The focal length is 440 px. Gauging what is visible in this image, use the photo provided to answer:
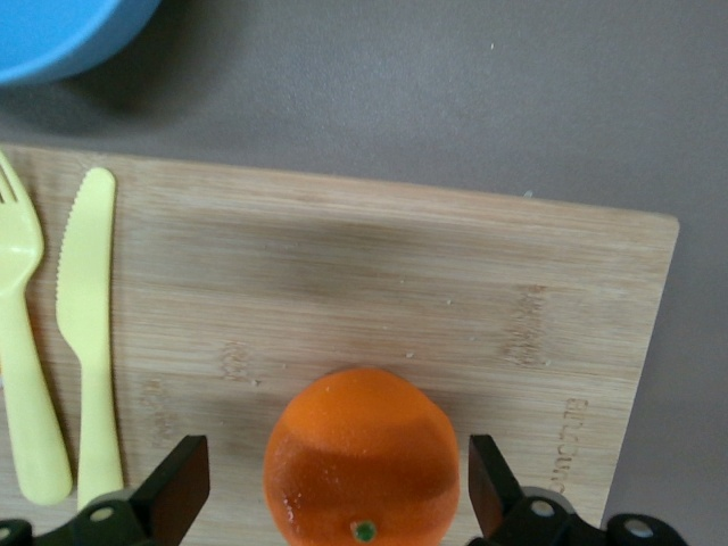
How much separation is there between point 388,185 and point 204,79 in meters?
0.087

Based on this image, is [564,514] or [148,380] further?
[148,380]

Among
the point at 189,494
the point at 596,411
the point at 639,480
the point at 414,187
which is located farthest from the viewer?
the point at 639,480

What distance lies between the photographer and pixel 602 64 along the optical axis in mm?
180

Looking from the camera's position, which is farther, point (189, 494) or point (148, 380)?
point (148, 380)

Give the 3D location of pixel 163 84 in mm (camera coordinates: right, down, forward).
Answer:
(-83, -79, 178)

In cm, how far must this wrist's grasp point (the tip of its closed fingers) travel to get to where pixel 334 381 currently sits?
2.3

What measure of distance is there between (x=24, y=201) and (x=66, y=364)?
6.9 centimetres

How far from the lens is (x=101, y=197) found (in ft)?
0.562

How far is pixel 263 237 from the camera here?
17.9 cm

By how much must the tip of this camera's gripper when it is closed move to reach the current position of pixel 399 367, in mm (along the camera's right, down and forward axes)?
(24, -23, 29)

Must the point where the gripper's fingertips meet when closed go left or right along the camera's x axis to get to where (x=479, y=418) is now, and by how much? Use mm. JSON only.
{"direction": "right", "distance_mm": 61}

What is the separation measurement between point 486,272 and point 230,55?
137 mm

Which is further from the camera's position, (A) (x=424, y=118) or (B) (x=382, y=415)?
(A) (x=424, y=118)

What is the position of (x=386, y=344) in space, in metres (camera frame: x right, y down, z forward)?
(0.008, 0.028, 0.190)

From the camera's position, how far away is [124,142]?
0.183 meters

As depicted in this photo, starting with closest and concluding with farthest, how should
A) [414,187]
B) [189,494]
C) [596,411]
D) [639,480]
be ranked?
1. [189,494]
2. [414,187]
3. [596,411]
4. [639,480]

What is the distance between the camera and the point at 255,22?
0.174m

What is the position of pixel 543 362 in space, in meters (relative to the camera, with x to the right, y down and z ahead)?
(0.077, 0.037, 0.194)

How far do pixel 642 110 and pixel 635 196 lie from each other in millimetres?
36

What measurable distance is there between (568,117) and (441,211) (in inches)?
2.69

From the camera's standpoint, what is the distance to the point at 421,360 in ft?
0.630

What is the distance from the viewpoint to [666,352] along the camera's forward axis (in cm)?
20.9

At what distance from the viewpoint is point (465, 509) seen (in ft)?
0.689

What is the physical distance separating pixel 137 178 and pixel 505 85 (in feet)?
0.503

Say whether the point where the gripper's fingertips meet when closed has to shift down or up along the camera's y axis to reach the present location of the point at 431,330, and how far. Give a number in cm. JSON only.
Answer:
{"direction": "up", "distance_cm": 4.0}

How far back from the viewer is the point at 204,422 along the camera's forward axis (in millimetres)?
197
